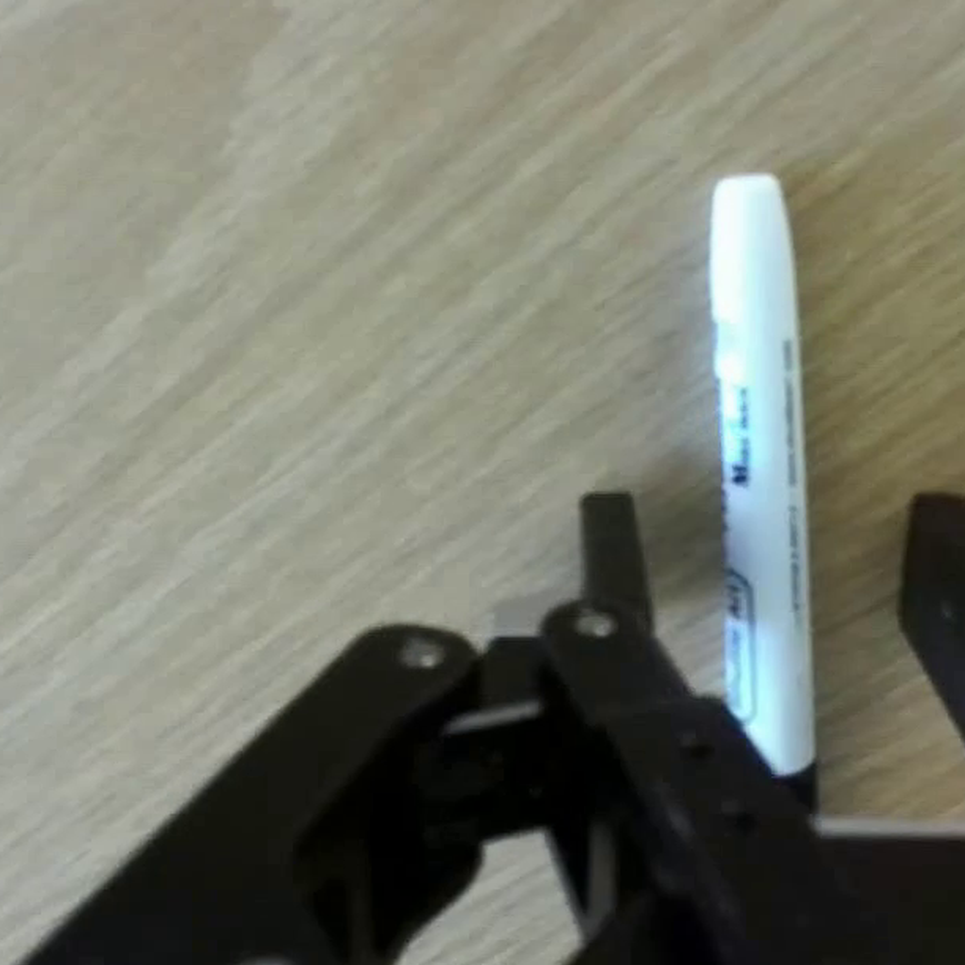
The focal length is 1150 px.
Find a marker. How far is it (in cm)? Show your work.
Pixel: (769, 649)
Edges: (723, 494), (805, 490)
Apparent span = √((805 - 723)² + (494 - 490)²) = 82 px
Real span ≈ 1.2 cm
Distance = focal length × real span / apparent span = 1150 × 1.2 / 82 = 16.8 cm
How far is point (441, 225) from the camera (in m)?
0.166
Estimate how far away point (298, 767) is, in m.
0.100
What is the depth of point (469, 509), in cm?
17.9
